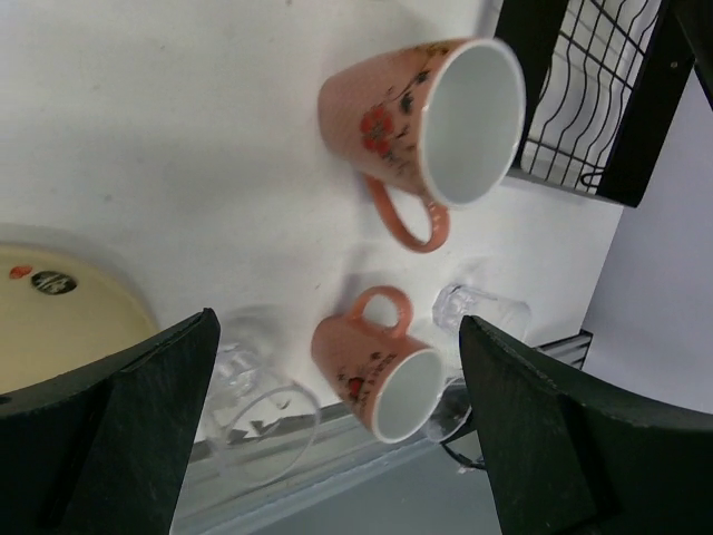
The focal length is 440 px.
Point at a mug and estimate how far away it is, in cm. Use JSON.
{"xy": [425, 117], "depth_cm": 19.0}
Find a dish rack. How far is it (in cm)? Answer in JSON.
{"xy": [607, 64], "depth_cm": 45.0}
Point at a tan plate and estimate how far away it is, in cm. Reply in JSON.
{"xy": [68, 314], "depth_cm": 21.5}
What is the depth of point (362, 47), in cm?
27.6
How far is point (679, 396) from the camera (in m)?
0.65
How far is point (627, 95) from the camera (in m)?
0.49
